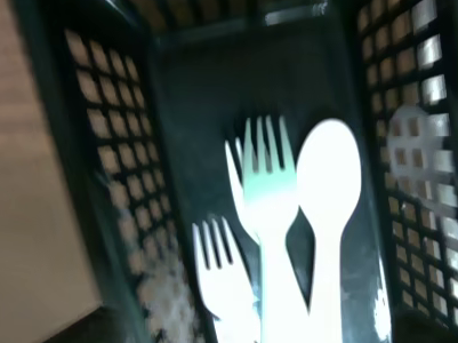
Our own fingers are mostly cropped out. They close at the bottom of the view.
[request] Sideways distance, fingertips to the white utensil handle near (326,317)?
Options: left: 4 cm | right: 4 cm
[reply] right: 4 cm
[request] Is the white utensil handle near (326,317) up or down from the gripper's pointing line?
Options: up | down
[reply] down
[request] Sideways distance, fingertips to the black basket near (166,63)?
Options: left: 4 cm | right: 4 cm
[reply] left: 4 cm
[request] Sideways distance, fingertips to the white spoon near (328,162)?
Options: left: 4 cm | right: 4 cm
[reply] right: 4 cm
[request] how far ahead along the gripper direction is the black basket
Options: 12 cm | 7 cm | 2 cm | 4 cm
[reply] 12 cm
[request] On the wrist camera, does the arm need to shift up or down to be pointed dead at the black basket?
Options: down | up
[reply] up
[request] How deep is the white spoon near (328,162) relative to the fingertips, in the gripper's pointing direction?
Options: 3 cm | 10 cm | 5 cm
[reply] 10 cm
